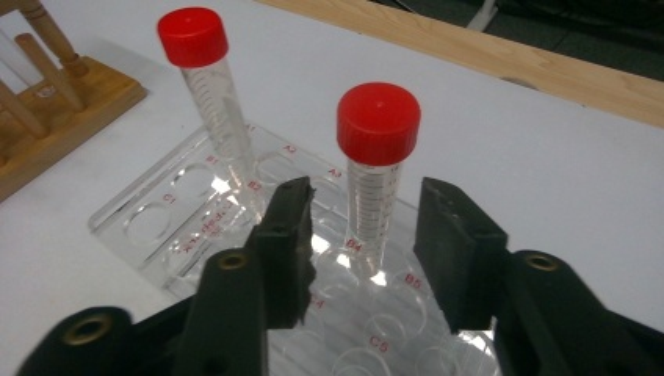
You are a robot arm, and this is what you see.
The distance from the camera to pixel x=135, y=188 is 13.6 cm.
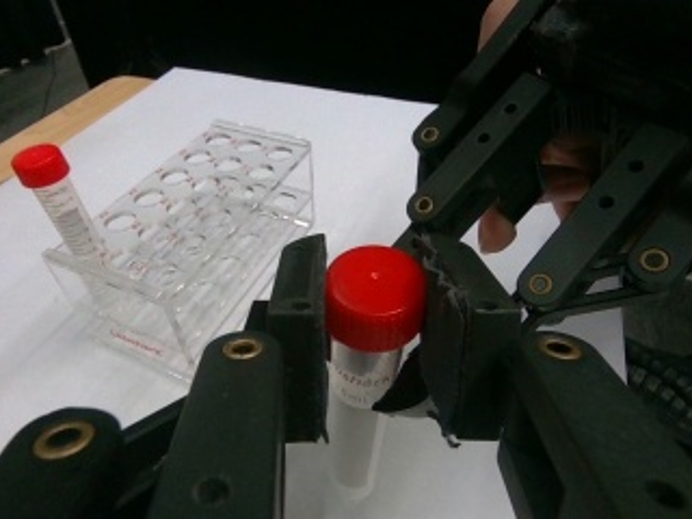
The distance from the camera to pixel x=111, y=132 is 46.3 cm.
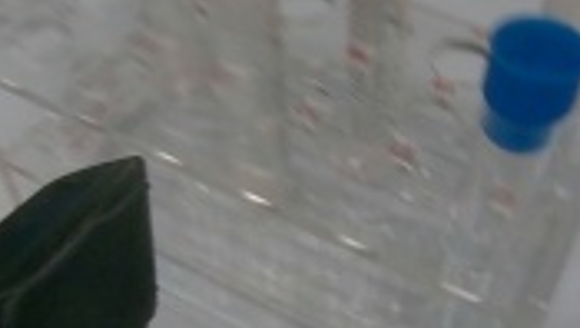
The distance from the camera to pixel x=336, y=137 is 16.3 cm.
